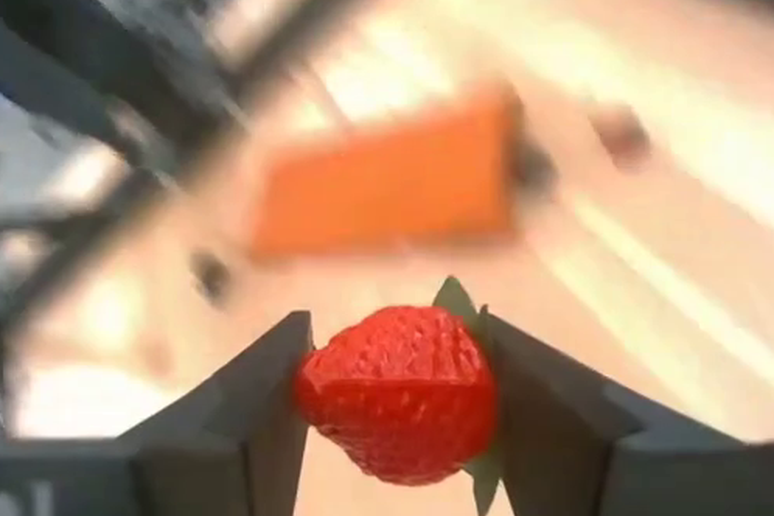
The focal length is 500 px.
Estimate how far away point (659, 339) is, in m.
0.253
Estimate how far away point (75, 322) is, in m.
0.565
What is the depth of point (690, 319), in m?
0.249
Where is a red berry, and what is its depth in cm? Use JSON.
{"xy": [398, 384], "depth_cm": 7.8}
